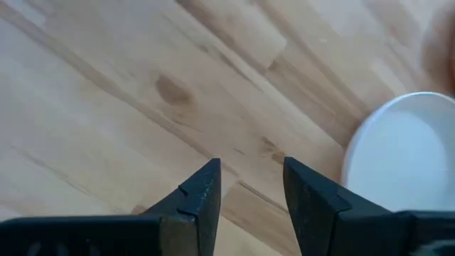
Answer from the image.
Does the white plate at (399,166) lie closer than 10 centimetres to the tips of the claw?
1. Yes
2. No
2
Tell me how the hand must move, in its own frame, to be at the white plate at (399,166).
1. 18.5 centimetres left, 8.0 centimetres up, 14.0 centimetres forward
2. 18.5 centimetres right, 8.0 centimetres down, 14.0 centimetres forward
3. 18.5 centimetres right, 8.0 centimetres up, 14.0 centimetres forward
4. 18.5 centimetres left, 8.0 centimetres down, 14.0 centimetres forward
2
